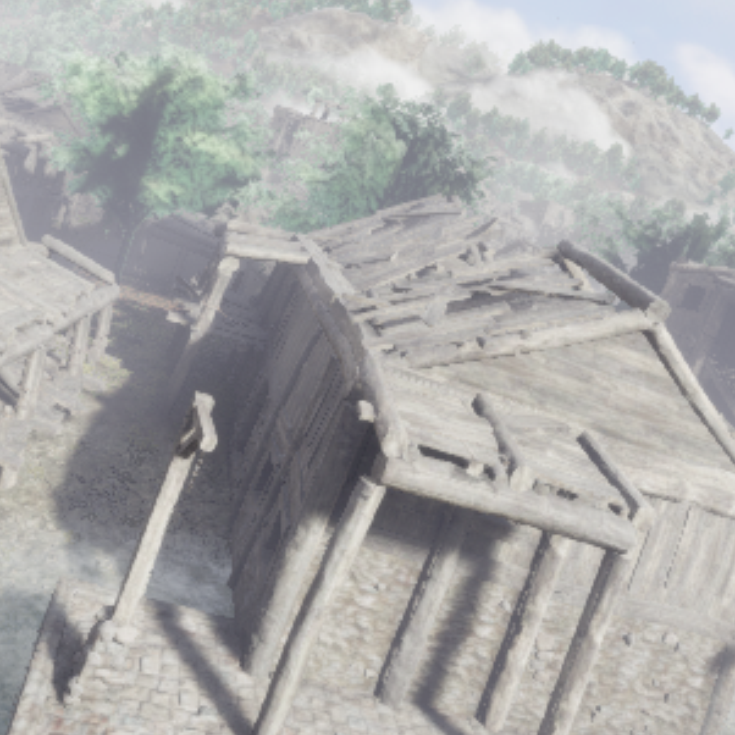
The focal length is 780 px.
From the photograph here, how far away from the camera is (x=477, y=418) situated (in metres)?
13.8

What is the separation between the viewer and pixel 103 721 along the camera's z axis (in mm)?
12246

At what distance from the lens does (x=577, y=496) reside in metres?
13.3

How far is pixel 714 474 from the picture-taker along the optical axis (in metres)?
16.3

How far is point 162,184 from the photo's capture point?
33.0m

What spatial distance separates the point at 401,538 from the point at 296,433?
3.15 m

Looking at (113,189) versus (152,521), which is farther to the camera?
(113,189)

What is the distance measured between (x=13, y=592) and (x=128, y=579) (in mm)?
5392

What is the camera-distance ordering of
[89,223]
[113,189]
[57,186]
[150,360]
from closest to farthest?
[150,360]
[113,189]
[57,186]
[89,223]

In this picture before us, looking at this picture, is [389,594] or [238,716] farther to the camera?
[389,594]

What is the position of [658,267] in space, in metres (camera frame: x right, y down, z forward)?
(14.41, -5.18, 38.85)

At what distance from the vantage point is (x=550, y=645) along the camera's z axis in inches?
640

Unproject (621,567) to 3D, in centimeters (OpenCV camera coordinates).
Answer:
(413, 313, 1357)

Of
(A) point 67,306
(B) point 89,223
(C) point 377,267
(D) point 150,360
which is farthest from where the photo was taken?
(B) point 89,223

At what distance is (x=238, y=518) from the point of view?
1901 centimetres

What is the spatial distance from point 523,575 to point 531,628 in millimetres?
952

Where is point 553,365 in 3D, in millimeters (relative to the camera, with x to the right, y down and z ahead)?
(3442, -147, 14812)

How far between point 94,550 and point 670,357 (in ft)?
42.2

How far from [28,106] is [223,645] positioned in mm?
48737

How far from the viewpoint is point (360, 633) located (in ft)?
50.3

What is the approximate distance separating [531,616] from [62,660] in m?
8.27

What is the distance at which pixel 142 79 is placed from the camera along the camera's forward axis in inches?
1241

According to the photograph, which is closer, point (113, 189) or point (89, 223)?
point (113, 189)
